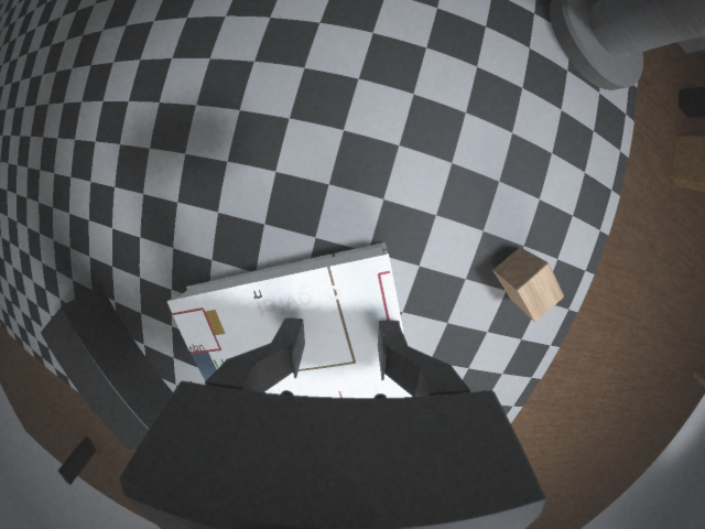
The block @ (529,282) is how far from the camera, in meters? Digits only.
0.149
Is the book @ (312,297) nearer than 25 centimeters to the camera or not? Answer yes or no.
Yes
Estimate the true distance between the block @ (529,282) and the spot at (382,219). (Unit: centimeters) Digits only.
9.6
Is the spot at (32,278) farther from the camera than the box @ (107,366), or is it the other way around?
spot at (32,278)
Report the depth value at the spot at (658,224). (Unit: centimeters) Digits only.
94.7
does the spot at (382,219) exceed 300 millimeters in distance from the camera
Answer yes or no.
No
